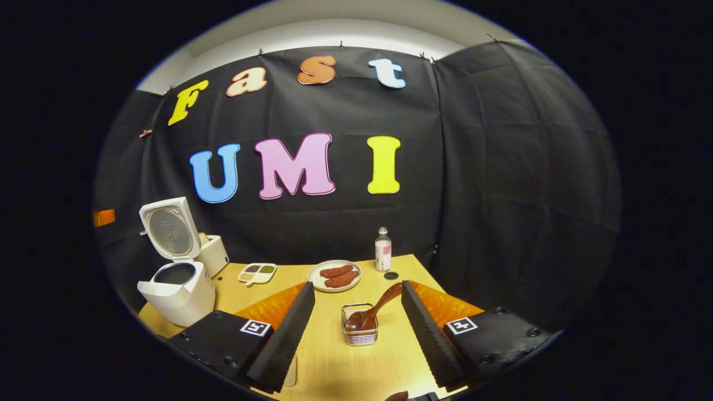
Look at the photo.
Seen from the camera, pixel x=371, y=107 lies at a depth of 29.7 inches.
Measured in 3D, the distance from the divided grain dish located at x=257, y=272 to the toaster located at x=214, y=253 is 9.2 inches.
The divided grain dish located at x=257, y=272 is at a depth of 23.9 inches.
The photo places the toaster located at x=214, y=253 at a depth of 22.5 inches.
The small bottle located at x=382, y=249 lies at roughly 23.6 inches from the camera.
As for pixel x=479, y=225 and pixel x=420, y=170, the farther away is pixel x=420, y=170.
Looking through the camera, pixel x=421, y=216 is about 34.7 inches away.
